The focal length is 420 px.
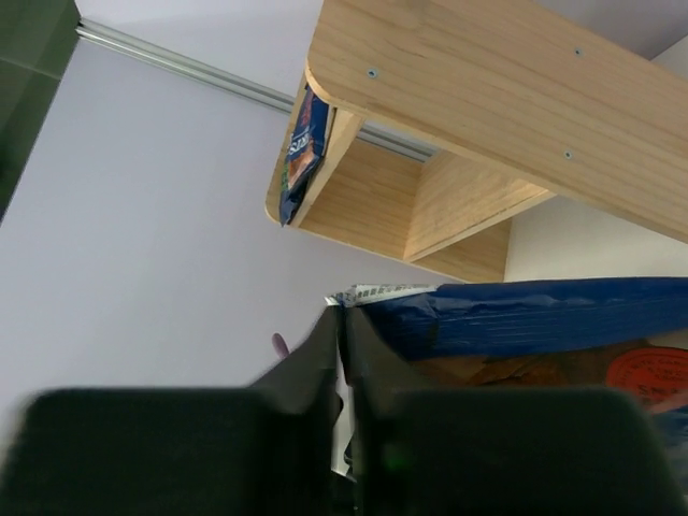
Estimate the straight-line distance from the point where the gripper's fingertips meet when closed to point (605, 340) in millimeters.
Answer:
97

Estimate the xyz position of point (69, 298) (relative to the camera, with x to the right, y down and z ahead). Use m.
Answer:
(-0.513, 0.066, 0.767)

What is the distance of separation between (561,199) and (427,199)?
0.23 meters

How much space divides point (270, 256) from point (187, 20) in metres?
0.47

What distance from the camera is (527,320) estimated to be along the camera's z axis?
0.486 ft

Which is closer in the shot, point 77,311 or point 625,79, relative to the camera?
point 625,79

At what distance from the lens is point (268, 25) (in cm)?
75.4

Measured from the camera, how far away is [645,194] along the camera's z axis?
44.1 centimetres

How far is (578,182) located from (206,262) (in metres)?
0.67

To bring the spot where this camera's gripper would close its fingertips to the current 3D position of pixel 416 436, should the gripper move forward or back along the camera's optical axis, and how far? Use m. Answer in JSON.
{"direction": "back", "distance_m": 0.115}

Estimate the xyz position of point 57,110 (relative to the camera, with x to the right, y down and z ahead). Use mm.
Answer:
(-571, -300, 818)

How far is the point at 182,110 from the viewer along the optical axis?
2.906 ft

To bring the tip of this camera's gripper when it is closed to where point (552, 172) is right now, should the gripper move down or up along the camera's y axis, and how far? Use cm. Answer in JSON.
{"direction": "up", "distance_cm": 10.7}

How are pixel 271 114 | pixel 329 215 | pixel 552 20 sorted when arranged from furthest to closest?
pixel 271 114, pixel 329 215, pixel 552 20

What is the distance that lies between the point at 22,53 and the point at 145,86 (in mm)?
2173

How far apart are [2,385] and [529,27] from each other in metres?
0.95

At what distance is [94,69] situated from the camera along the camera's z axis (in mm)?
851

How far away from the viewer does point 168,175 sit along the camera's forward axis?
33.62 inches

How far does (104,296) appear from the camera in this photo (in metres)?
0.78

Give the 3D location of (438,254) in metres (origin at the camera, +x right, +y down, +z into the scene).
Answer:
(0.169, -0.016, 0.795)

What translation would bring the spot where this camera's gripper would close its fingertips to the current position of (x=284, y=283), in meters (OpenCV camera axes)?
(-0.131, 0.024, 0.727)

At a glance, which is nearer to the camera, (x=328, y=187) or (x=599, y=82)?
(x=599, y=82)

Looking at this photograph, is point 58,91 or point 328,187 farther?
point 58,91

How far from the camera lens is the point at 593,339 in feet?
0.50

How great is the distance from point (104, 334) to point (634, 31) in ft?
3.27

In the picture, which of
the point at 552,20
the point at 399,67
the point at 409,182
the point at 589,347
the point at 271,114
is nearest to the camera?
the point at 589,347

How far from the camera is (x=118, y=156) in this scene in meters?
0.83
